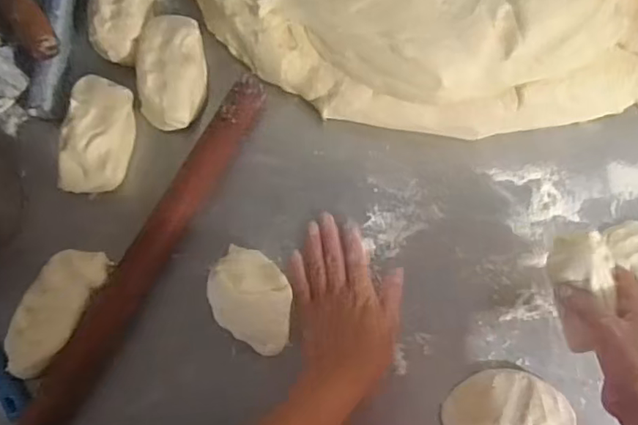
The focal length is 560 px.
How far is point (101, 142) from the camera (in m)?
0.505
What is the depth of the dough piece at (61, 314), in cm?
48.9
